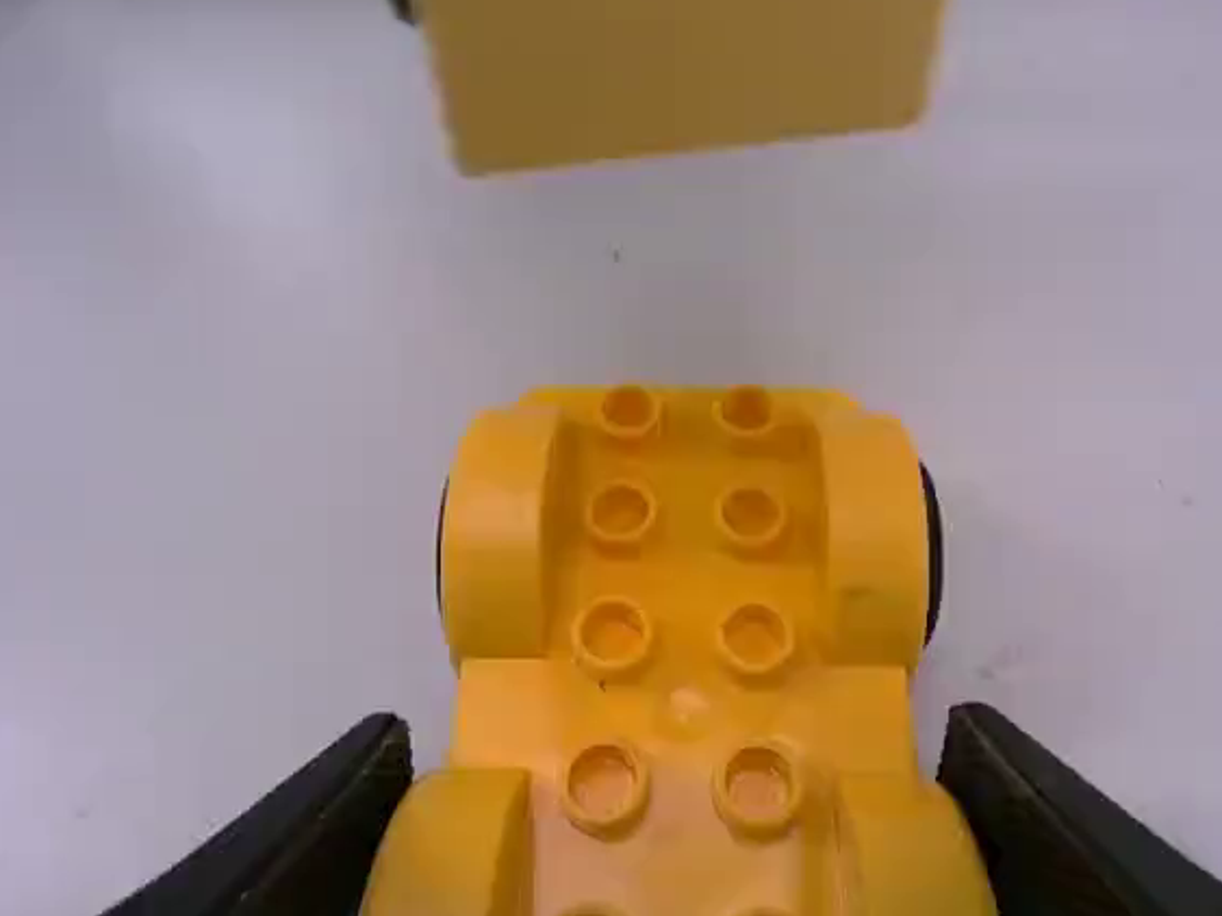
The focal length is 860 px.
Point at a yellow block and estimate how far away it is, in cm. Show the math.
Position in the image: (591, 35)
Edges: (430, 43), (934, 43)
Apparent span = 934 − 430 = 504 px
Real span ≈ 2.9 cm
Distance = focal length × real span ÷ apparent span = 860 × 2.9 ÷ 504 = 4.9 cm
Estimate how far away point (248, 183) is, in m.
0.195
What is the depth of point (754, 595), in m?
0.098
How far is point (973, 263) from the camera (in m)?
0.164
